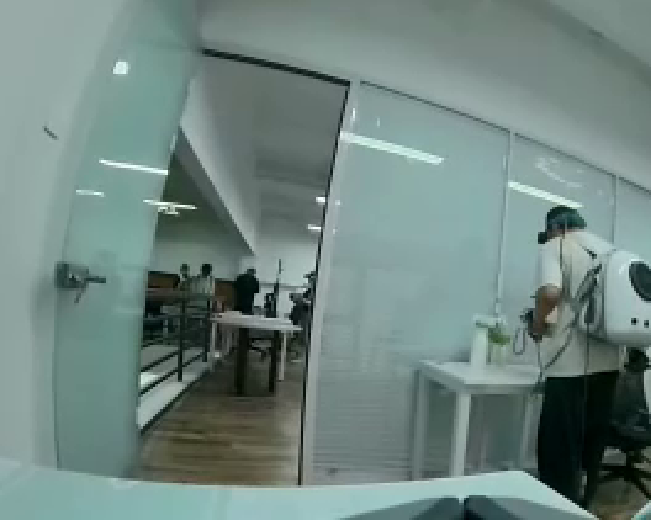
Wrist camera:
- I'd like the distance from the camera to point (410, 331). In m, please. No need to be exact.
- Its depth is about 2.07 m.
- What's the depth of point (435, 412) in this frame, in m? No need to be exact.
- About 1.93 m from the camera.
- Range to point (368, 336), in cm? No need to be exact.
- It's about 204 cm away.
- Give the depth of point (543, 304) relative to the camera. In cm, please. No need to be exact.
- Approximately 133 cm.
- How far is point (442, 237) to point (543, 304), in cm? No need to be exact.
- About 90 cm, straight-line.
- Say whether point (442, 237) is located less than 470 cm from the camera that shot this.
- yes
